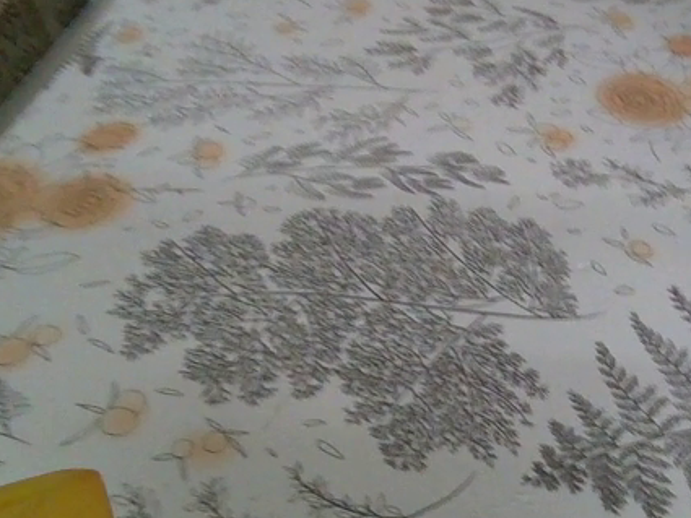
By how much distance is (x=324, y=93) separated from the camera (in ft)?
0.971

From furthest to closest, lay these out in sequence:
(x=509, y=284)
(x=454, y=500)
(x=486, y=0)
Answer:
1. (x=486, y=0)
2. (x=509, y=284)
3. (x=454, y=500)

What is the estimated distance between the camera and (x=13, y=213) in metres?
0.258

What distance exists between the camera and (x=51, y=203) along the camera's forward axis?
0.260 m

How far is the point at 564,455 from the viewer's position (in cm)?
17.5

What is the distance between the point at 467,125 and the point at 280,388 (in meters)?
0.144

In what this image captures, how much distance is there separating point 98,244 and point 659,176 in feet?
0.720

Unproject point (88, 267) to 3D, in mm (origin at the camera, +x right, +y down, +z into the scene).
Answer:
(-91, 3, 237)

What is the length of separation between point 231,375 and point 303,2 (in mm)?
232

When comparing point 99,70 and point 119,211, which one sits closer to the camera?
point 119,211

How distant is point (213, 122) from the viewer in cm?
28.6

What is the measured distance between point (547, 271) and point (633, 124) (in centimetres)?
9.8

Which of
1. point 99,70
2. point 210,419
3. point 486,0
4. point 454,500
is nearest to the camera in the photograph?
point 454,500

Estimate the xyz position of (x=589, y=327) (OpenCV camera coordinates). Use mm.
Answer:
(81, 23, 202)

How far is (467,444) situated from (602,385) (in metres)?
0.047

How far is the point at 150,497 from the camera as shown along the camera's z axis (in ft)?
0.588

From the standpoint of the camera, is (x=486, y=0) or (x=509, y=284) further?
(x=486, y=0)

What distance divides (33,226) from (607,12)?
29.5cm

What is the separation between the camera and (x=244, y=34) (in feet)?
1.093

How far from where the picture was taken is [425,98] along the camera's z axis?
0.288 metres

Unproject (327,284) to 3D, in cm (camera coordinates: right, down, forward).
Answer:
(-0.6, 0.9, 22.3)

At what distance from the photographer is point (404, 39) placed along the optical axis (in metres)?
0.321

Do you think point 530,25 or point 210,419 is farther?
point 530,25
